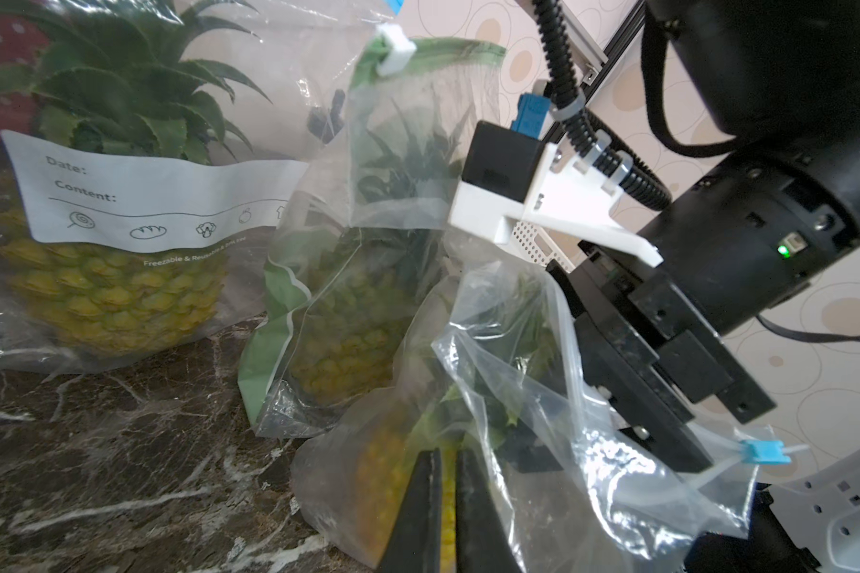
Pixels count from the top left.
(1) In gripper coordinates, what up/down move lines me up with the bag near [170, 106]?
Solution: Up by 9.1 centimetres.
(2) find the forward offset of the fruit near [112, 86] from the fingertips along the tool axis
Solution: 9.3 centimetres.
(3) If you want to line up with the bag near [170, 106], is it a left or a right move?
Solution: Left.
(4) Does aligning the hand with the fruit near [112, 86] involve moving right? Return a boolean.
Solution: False
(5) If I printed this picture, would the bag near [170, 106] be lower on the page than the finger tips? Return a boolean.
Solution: False.
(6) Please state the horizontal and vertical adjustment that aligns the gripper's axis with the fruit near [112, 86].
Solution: Left by 13.9 centimetres and up by 9.7 centimetres.
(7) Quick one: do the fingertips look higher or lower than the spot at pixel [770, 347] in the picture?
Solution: Lower.
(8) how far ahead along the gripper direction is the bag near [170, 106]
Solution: 10.6 centimetres.
